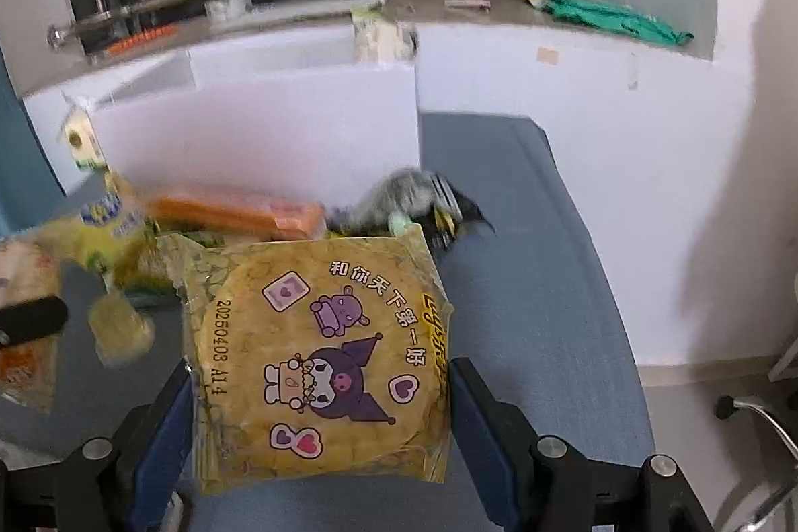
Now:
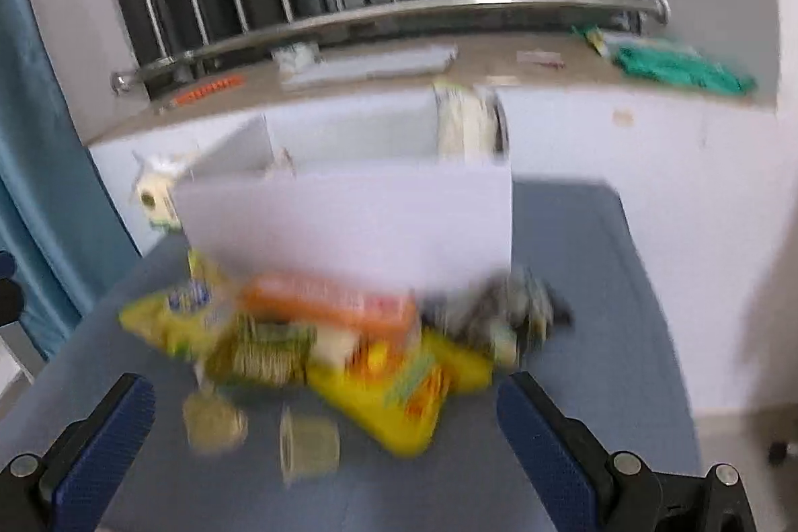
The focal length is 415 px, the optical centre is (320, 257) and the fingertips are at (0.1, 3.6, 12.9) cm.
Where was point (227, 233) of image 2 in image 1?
[142, 149]
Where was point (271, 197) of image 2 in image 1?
[184, 107]
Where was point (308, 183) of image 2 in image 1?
[216, 91]
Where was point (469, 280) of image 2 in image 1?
[375, 182]
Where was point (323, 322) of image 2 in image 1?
[228, 227]
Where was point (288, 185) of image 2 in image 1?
[201, 95]
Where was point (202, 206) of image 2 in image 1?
[119, 123]
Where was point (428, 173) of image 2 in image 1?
[333, 74]
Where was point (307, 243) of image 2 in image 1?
[219, 155]
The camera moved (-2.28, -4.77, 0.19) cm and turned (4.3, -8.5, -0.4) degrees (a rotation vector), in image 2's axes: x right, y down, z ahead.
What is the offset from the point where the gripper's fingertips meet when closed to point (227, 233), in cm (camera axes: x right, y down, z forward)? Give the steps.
Match in image 1: (142, 149)
Lens distortion: too large to triangulate
Depth ≈ 35.4 cm
Right of the camera ≈ -8.1 cm
Down from the camera ≈ -2.1 cm
From the fingertips = (right, down, depth) - fingertips = (-8.1, -2.1, 35.4) - (0.1, 3.6, 12.9) = (-8.2, -5.7, 22.5) cm
Between the fingers? no
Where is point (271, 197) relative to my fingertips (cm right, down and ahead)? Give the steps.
Match in image 1: (184, 107)
Lens distortion: too large to triangulate
Depth ≈ 31.7 cm
Right of the camera = (x - centre x) * depth / focal length = (271 - 320) * 31.7 / 415 = -3.7 cm
Down from the camera = (y - centre y) * depth / focal length = (197 - 257) * 31.7 / 415 = -4.6 cm
From the fingertips = (right, down, depth) - fingertips = (-3.7, -4.6, 31.7) - (0.1, 3.6, 12.9) = (-3.8, -8.2, 18.8) cm
Between the fingers? no
